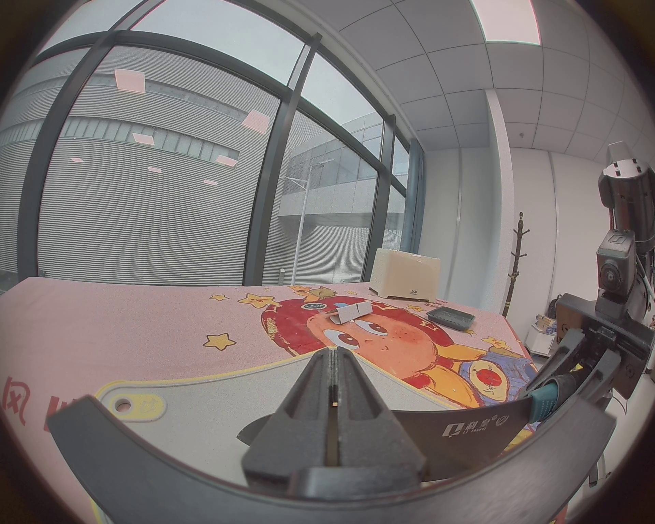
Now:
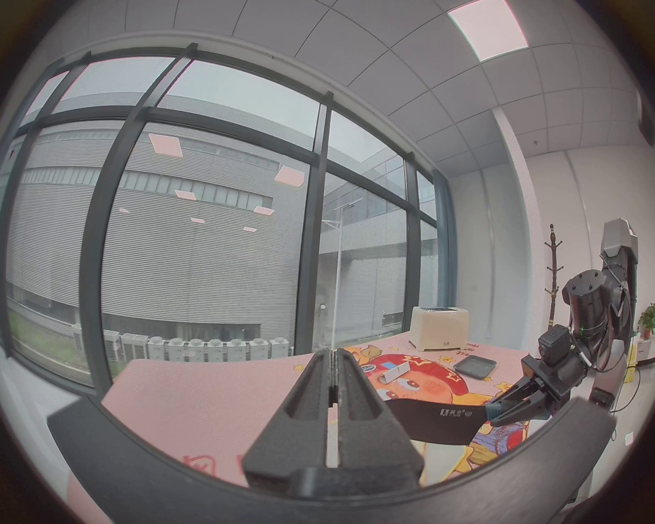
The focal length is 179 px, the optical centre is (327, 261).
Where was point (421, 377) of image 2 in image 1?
[388, 322]
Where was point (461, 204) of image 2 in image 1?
[433, 178]
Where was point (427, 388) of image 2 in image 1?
[399, 334]
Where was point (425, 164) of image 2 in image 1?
[405, 131]
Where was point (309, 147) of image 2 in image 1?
[283, 83]
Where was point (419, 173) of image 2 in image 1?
[396, 139]
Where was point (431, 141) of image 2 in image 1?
[415, 107]
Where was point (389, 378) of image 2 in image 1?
[344, 319]
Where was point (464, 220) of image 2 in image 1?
[434, 193]
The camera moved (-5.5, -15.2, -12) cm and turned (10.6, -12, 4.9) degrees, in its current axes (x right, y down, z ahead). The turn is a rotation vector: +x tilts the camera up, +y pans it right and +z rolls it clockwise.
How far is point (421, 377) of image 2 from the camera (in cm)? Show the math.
Match in image 1: (388, 322)
Lens distortion: too large to triangulate
Depth by eye ≈ 40.0 cm
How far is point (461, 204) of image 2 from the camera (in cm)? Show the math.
Match in image 1: (433, 178)
Lens distortion: too large to triangulate
Depth by eye ≈ 247.5 cm
